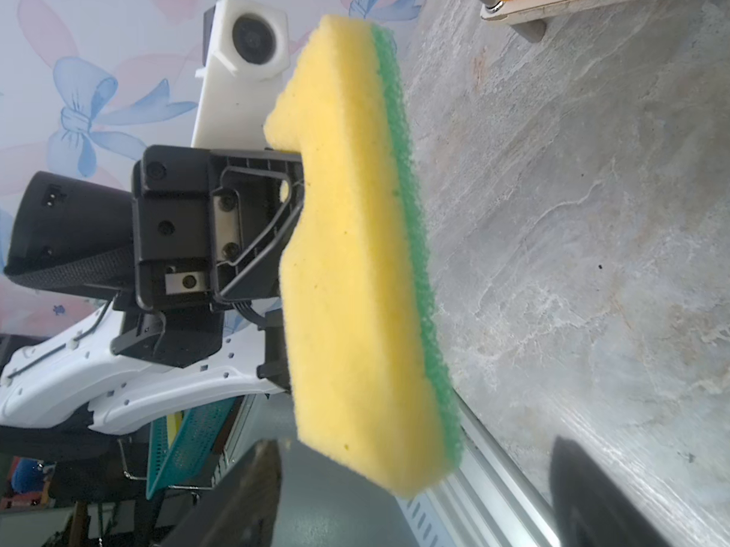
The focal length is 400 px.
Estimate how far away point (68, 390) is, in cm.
34.4
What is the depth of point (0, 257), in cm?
53.2
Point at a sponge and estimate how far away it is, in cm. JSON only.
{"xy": [356, 245], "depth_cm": 11.1}
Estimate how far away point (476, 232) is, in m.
0.44
